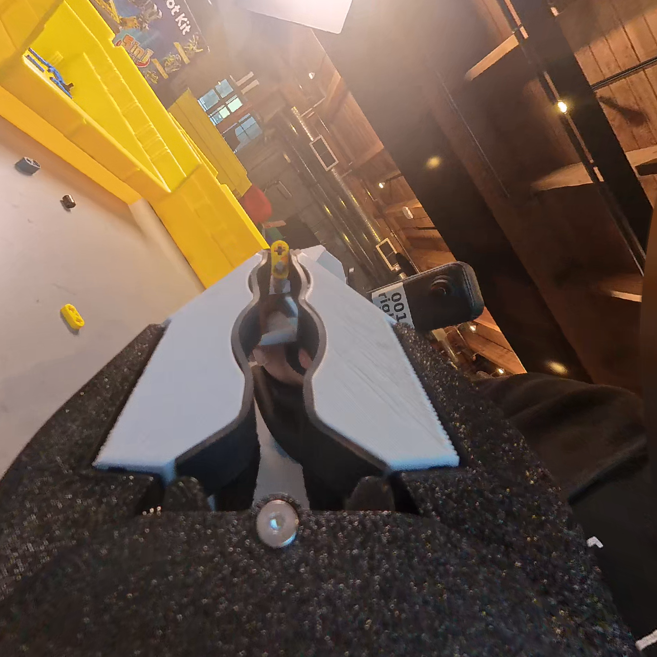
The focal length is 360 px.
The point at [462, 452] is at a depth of 72 millimeters.
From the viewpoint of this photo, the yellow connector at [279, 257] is 134 millimeters away.
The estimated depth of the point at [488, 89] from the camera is 3404 millimeters.
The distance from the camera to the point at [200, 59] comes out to 594 millimeters.
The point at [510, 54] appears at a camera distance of 3014 millimeters.
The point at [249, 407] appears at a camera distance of 74 millimeters.
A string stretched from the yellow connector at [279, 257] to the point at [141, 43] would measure 639 millimeters.
